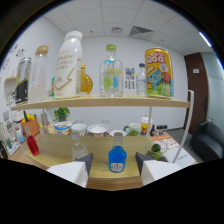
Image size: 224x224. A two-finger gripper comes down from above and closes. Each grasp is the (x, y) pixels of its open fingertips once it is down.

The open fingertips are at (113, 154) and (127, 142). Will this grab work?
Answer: Yes

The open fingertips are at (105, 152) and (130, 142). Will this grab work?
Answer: Yes

